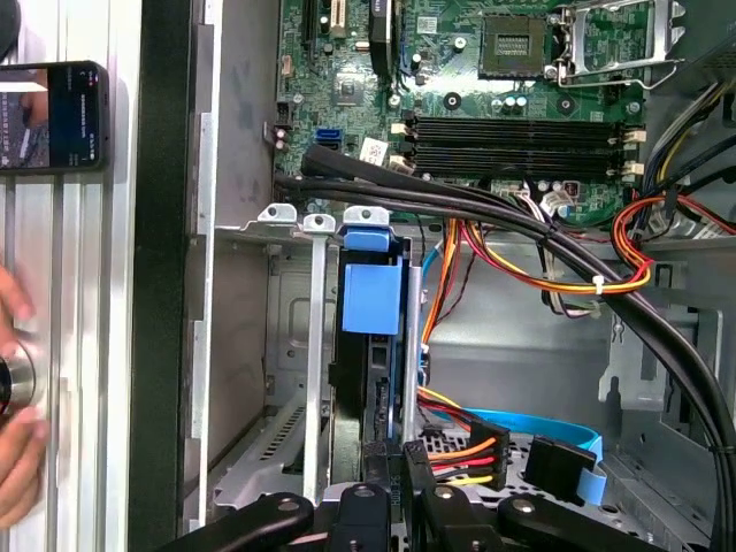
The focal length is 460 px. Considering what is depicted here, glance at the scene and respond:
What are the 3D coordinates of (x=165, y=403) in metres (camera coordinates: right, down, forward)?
(-0.073, 0.044, 0.163)

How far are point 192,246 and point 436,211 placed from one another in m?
0.127

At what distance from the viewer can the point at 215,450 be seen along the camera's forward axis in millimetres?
221

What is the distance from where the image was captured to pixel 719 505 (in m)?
0.188

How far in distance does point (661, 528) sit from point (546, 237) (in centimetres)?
14.6

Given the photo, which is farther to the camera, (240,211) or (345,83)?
(345,83)

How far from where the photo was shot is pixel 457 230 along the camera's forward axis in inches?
10.11

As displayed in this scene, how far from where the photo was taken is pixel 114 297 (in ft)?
1.139

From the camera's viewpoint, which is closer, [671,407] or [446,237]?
[446,237]

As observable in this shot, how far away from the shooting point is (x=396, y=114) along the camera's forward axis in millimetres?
310

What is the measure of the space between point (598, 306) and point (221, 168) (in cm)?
23.7

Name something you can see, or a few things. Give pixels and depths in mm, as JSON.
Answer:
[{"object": "disk", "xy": [370, 293], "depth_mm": 173}]

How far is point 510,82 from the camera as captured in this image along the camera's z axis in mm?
304

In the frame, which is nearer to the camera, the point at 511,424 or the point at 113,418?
the point at 511,424

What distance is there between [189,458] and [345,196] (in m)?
0.148

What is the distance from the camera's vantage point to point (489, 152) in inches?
11.85

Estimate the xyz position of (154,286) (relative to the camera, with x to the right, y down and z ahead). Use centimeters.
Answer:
(-7.7, 0.2, 16.2)

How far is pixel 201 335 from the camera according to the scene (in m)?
0.168
